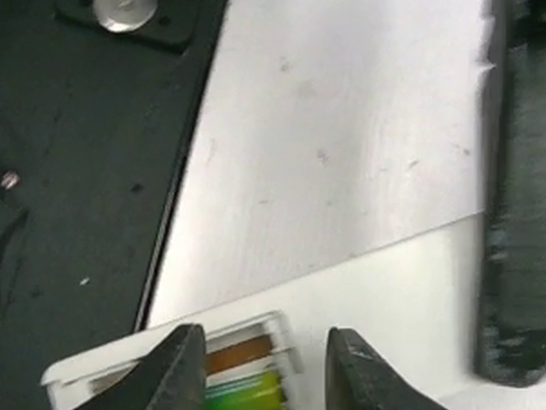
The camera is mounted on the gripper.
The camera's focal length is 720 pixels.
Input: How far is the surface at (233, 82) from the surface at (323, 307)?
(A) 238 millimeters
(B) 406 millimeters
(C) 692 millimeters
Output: (A) 238 millimeters
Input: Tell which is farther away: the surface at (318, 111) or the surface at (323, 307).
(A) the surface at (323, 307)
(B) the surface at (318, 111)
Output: (B) the surface at (318, 111)
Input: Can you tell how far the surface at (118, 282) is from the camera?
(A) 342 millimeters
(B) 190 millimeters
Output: (A) 342 millimeters
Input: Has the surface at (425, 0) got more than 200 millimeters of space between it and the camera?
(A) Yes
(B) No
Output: (A) Yes
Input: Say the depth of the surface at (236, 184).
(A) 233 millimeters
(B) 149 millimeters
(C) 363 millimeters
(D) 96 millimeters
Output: (C) 363 millimeters
